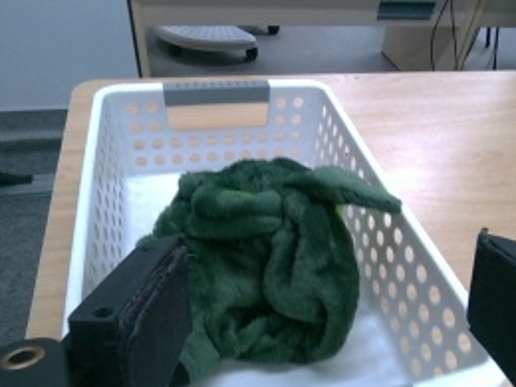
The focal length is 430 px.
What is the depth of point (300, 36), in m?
2.108
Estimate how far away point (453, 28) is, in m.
1.432
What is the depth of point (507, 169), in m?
0.416
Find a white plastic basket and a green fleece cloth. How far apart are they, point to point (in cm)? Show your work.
White plastic basket: pixel (260, 120), depth ≈ 36.4 cm
Green fleece cloth: pixel (253, 213), depth ≈ 21.4 cm
Offset in the image plane ≈ 8.8 cm
Depth offset = 36.4 - 21.4 = 15.0 cm
Distance = sqrt(offset in the image plane^2 + depth offset^2) = sqrt(8.8^2 + 15.0^2) = 17.4 cm
